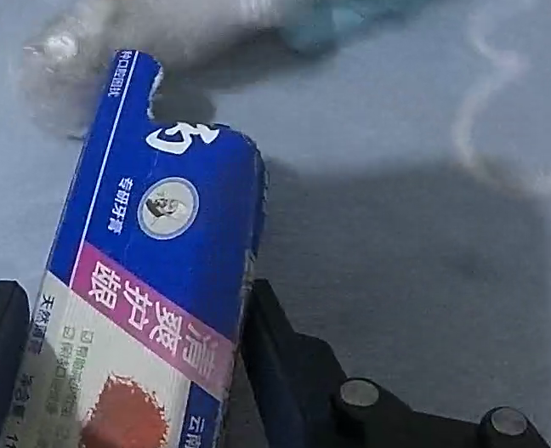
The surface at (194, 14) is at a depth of 143 mm.
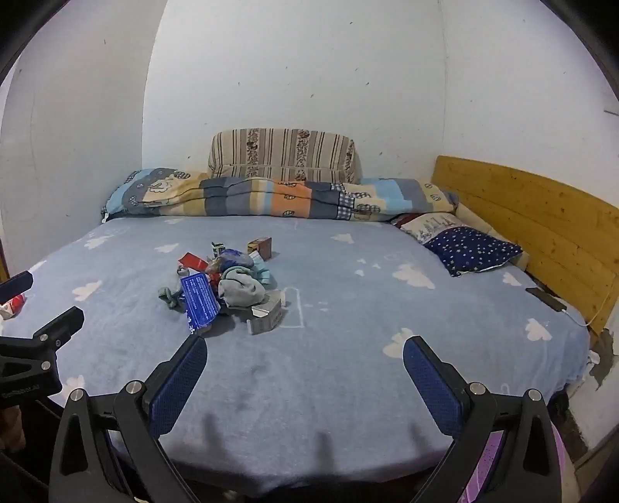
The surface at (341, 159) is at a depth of 1101 mm.
